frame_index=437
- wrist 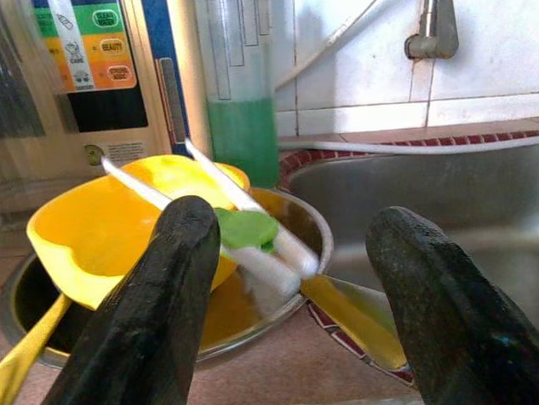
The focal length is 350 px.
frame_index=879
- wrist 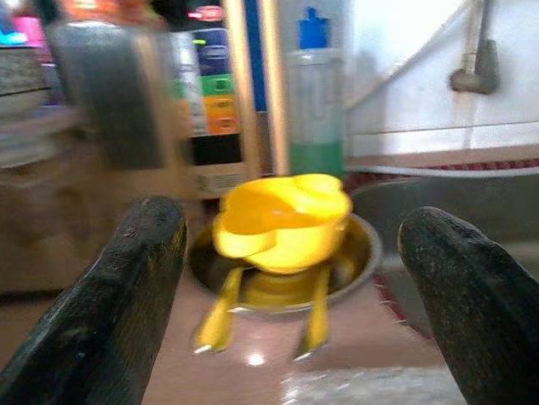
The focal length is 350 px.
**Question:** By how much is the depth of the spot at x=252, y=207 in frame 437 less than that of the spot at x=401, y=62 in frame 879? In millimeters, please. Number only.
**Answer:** 348

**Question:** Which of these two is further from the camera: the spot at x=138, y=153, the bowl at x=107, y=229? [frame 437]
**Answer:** spot at x=138, y=153

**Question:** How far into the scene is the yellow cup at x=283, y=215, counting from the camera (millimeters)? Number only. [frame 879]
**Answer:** 346

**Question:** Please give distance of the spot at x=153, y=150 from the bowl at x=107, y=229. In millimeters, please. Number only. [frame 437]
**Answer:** 117

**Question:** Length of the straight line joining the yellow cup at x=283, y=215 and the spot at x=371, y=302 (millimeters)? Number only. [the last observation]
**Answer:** 123

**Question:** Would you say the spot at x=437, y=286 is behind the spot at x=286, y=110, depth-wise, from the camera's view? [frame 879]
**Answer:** no

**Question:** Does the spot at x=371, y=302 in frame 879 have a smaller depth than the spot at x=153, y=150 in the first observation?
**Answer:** yes

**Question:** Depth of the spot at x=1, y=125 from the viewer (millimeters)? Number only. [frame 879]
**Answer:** 245

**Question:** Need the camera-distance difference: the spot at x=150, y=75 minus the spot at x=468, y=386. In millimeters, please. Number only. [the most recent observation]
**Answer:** 251

